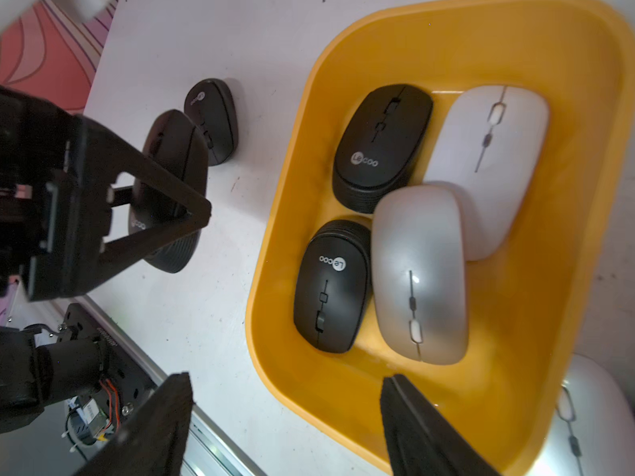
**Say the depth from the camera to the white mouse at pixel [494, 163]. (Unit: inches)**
7.2 inches

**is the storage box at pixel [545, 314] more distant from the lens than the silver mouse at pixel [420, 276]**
No

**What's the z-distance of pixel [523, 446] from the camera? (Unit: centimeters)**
13.0 centimeters

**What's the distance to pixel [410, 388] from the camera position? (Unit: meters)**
0.085 meters

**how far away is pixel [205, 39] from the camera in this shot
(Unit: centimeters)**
33.8 centimeters

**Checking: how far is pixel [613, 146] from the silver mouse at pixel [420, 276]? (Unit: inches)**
4.0 inches

